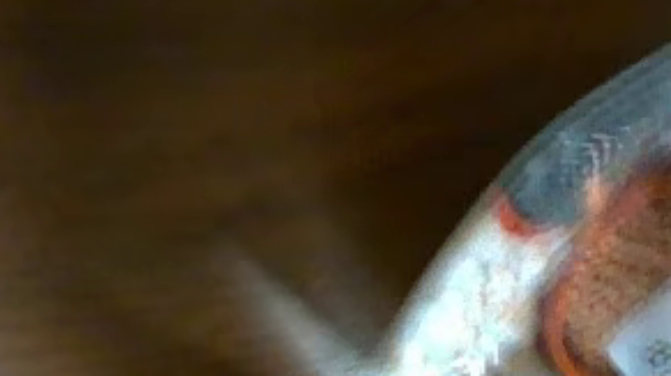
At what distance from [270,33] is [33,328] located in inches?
1.35

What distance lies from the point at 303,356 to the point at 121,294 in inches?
0.89

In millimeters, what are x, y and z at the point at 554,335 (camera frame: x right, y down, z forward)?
(22, 15, 73)

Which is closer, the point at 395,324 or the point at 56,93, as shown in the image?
the point at 56,93

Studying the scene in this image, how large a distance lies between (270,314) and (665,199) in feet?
0.13

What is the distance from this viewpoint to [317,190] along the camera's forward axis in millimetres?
73

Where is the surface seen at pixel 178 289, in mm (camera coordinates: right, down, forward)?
(-15, 10, 72)

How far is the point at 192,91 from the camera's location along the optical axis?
0.207ft

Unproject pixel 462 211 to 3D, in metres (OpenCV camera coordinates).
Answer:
(0.014, 0.003, 0.081)

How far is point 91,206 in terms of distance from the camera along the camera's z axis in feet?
0.21

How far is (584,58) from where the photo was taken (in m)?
0.08

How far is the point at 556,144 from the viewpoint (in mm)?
71

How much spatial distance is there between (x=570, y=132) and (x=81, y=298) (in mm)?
48

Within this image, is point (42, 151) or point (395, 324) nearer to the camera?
point (42, 151)

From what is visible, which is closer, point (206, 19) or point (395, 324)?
point (206, 19)

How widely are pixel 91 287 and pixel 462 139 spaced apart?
1.52 inches

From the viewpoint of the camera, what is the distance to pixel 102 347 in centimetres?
7.2

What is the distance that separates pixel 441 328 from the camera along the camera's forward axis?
7.7 centimetres

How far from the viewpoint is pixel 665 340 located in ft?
0.23

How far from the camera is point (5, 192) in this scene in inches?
2.41

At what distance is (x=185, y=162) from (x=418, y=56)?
2.3cm
